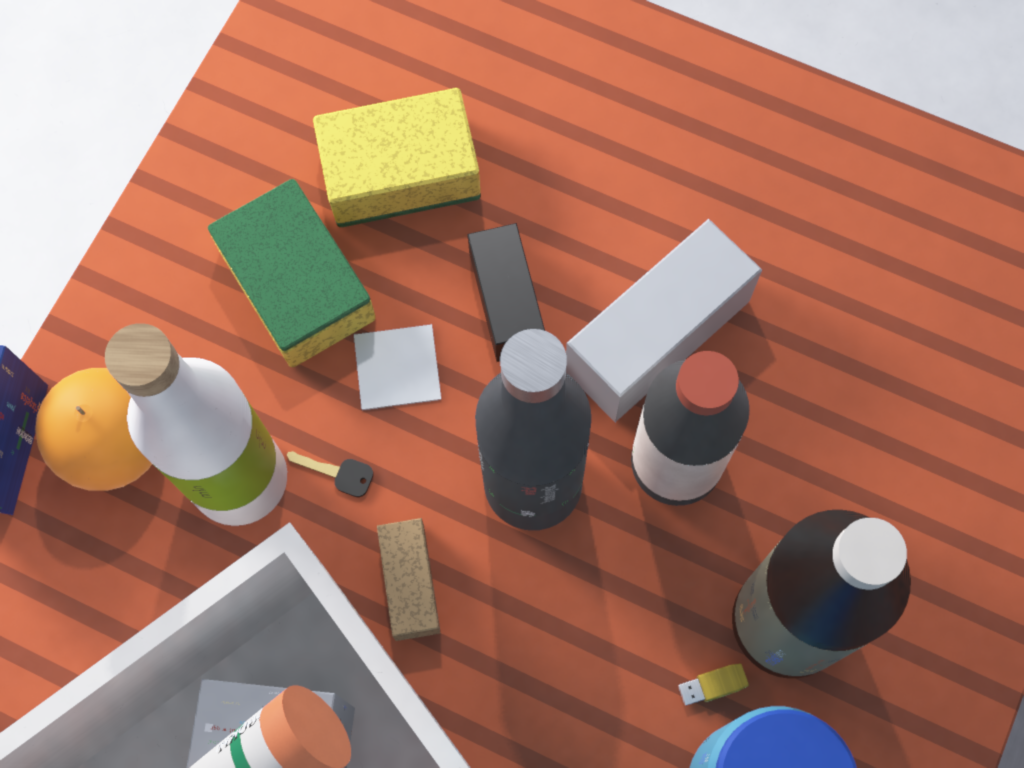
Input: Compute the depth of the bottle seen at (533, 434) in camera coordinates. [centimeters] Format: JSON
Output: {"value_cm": 68.9}
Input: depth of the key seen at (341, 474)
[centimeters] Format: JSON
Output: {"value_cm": 85.7}
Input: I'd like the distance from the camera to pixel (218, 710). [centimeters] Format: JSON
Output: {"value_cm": 72.9}
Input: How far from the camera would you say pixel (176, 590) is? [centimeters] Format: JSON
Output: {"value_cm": 84.1}
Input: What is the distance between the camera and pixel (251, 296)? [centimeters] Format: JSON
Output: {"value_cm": 85.7}
